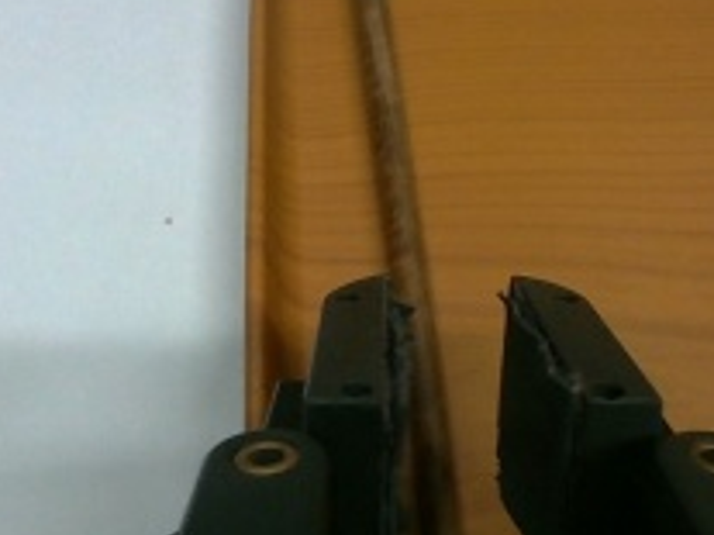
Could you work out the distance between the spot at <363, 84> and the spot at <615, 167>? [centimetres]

approx. 5.7 centimetres

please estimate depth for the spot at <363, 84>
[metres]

approx. 0.168 metres

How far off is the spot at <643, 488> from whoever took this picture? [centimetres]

approx. 7.4 centimetres

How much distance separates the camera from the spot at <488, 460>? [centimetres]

approx. 12.2 centimetres

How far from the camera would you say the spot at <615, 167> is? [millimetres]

approx. 160 millimetres

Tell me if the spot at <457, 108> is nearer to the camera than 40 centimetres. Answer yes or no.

yes

